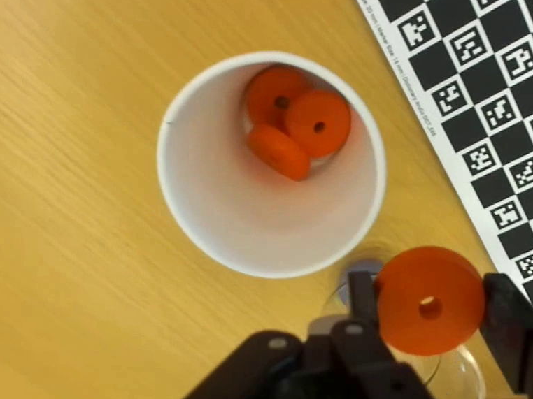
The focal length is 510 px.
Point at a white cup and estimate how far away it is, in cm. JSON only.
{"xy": [276, 226], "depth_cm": 24.2}
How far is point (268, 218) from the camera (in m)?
0.25
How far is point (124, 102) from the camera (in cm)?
29.5
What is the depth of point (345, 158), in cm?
27.2
